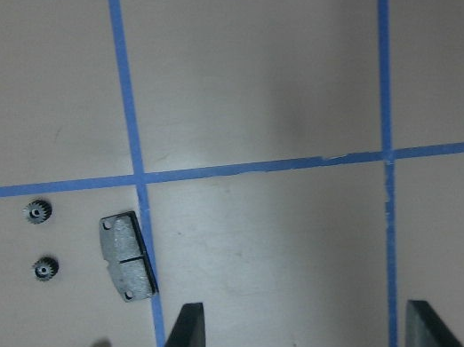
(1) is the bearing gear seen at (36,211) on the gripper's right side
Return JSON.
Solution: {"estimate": false}
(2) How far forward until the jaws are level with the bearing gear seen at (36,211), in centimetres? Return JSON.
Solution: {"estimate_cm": 26.5}
